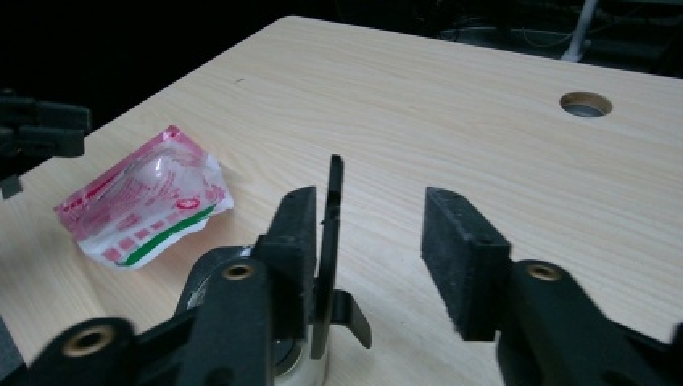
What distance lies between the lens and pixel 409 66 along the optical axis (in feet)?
1.614

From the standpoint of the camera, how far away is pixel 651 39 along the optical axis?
1.479 m

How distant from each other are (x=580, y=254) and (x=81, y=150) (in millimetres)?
412

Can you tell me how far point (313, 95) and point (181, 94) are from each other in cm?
22.0

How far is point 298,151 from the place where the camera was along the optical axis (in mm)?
403

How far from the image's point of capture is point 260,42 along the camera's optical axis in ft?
2.043

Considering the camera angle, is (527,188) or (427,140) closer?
(527,188)

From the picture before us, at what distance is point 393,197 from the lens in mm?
336

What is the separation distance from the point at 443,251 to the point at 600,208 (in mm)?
283

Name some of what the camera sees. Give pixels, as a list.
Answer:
- upright lid [332, 242]

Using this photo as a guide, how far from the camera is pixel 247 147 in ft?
1.392

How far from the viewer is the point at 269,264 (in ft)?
0.239

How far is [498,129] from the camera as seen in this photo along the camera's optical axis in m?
0.377

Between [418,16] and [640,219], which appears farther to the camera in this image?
[418,16]

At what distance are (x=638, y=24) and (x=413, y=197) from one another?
6.276ft

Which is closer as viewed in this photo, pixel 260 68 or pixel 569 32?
pixel 260 68

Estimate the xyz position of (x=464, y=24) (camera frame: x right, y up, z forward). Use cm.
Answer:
(64.4, 87.4, 181.1)

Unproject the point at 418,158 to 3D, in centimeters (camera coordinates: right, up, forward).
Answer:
(8.1, 3.6, 36.7)
